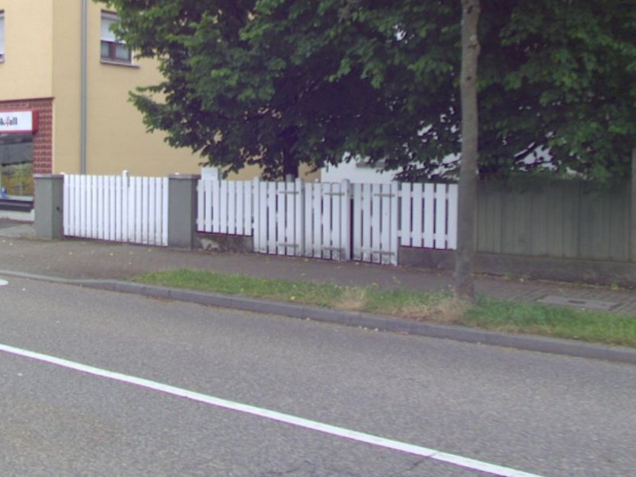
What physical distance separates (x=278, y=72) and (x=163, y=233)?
4865 millimetres

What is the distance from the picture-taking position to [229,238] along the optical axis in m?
12.9

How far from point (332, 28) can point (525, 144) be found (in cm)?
339

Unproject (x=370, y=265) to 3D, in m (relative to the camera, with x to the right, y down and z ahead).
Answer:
(0.69, 0.36, 11.13)

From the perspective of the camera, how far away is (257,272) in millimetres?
10674

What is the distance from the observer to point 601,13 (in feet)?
30.2

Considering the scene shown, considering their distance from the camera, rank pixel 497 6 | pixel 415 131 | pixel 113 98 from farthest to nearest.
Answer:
pixel 113 98
pixel 415 131
pixel 497 6

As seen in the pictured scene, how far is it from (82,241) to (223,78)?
5066 millimetres

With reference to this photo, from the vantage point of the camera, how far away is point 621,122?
9.62m

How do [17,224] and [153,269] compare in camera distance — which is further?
[17,224]

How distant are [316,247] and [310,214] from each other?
501 mm

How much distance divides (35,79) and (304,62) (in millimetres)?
10551

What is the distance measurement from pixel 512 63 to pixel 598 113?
1.16 metres

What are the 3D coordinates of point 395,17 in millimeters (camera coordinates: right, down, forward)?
(904, -2503, 9122)

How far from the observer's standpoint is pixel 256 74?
33.3ft

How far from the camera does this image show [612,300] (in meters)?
8.74

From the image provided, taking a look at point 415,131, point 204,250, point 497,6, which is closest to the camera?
point 497,6

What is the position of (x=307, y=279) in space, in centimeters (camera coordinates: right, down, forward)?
(-16, 50, 1015)

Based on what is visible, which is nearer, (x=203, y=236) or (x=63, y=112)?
(x=203, y=236)

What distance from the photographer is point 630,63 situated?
29.4 feet

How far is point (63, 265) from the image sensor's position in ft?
39.2

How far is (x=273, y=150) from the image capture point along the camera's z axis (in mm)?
12868

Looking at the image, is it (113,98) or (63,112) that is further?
(113,98)
